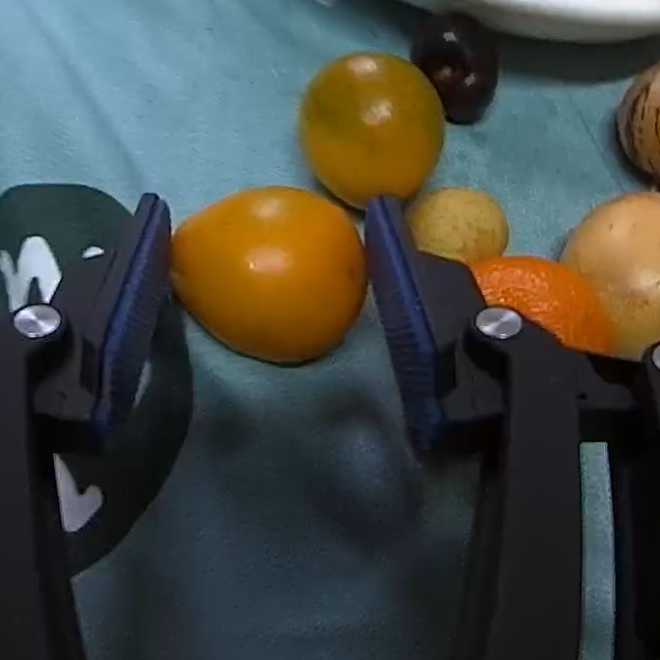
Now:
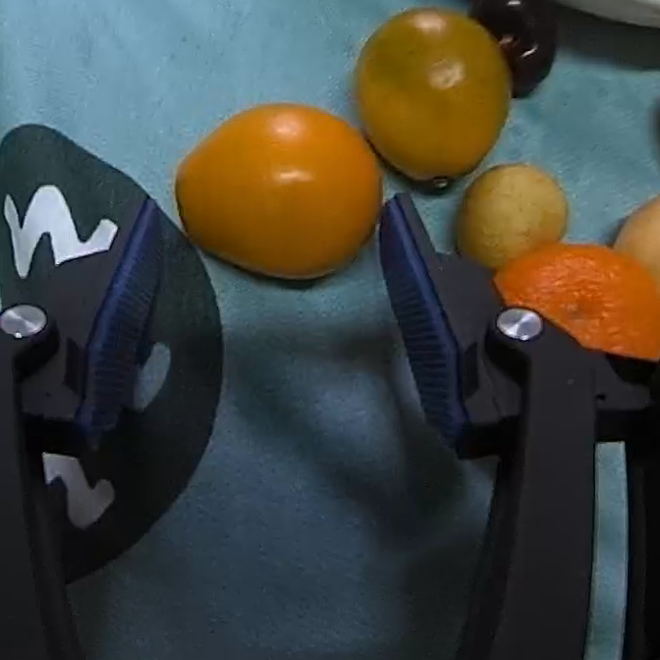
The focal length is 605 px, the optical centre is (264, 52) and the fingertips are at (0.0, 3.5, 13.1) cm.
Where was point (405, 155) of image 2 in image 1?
[347, 189]
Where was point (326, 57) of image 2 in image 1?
[279, 105]
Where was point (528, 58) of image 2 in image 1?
[470, 87]
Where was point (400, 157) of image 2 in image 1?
[344, 191]
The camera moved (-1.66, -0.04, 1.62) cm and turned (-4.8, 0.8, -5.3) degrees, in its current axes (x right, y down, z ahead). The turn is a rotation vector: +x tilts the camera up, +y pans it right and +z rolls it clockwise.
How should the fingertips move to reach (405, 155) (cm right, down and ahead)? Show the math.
Same point in image 1: (347, 189)
Lens distortion: small
With the camera's turn undone = (347, 189) rotated by (4.8, -0.8, 5.3) degrees = (327, 143)
Disparity in x = 327 − 405 = -78 px
Pixels from centre = 327 − 264 = 63 px
Depth = (focal length × move right − pixels from centre × move ahead) / disparity = (605 × (-1.66) − 63 × 1.62) / (-78) = (-1004.3 − 102.06) / (-78) = -1106.36 / (-78) = 14.2 cm
Right of the camera ≈ 3.4 cm
Down from the camera ≈ 2.5 cm
Offset = (right, down, depth) − fingertips = (3.4, 2.5, 14.2) − (0.0, 3.5, 13.1) = (3.4, -1.0, 1.1) cm
Would closing now pinch that exact spot? maybe
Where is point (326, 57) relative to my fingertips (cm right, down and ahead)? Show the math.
Same point in image 1: (279, 105)
Lens distortion: small
With the camera's turn undone = (279, 105) rotated by (4.8, -0.8, 5.3) degrees = (268, 55)
Disparity in x = 268 − 326 = -58 px
Pixels from centre = 268 − 264 = 4 px
Depth = (focal length × move right − pixels from centre × move ahead) / disparity = (605 × (-1.66) − 4 × 1.62) / (-58) = (-1004.3 − 6.48) / (-58) = -1010.78 / (-58) = 17.4 cm
Right of the camera = (x − centre x) × depth / focal length = (326 − 264) × 17.4 / 605 = 1.8 cm
Down from the camera = (y − centre y) × depth / focal length = (57 − 52) × 17.4 / 605 = 0.1 cm
Offset = (right, down, depth) − fingertips = (1.8, 0.1, 17.4) − (0.0, 3.5, 13.1) = (1.8, -3.4, 4.3) cm
Would closing now pinch that exact spot? no
